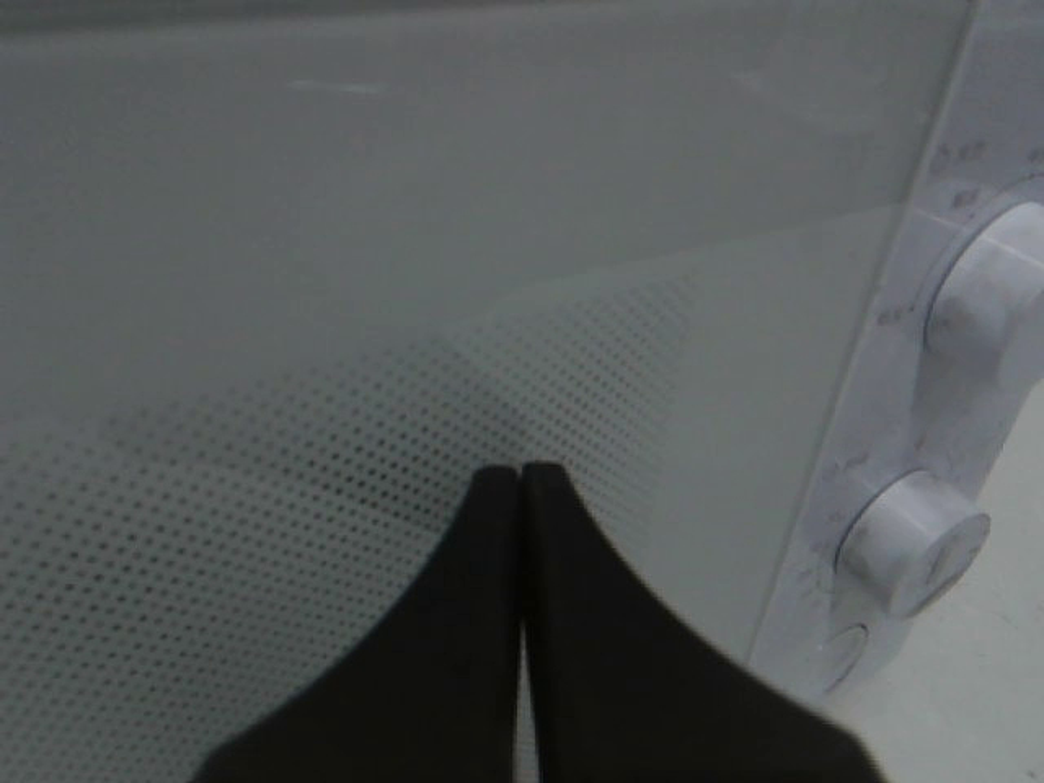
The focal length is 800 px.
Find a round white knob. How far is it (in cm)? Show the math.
Pixel: (919, 537)
Opposite edges: (868, 587), (961, 494)
Size in pixels = sqrt((961 - 868)^2 + (587 - 494)^2) = 132 px
Real size: about 3.3 cm
Depth = focal length * real size / size in pixels = 800 * 3.3 / 132 = 20.0 cm
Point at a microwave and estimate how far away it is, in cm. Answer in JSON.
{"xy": [697, 253], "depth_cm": 12.7}
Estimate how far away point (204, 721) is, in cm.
11.6
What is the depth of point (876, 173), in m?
0.141
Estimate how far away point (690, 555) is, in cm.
17.1
